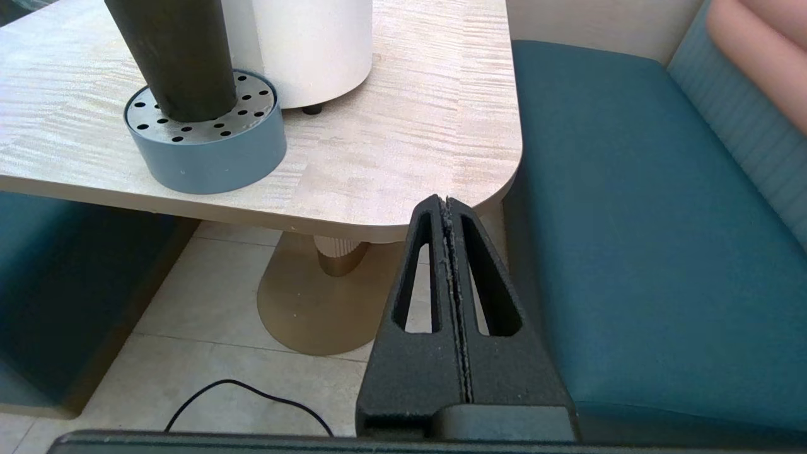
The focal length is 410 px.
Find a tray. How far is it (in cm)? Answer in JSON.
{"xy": [205, 141], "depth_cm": 30.5}
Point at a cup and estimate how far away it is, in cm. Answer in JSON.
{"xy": [174, 57], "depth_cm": 28.5}
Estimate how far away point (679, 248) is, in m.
0.67
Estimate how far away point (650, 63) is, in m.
1.13
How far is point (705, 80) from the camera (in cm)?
106.5
